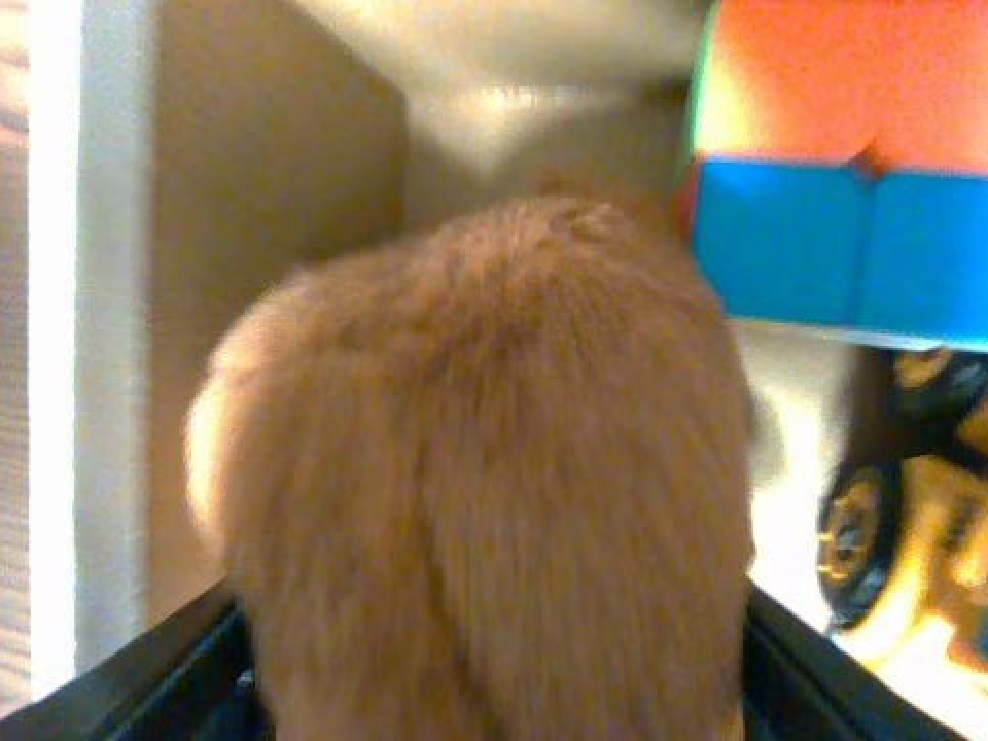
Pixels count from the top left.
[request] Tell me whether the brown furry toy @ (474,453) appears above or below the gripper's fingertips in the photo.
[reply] Above.
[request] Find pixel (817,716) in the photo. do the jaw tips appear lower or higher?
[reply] Higher.
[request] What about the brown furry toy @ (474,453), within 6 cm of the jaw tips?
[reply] Yep.
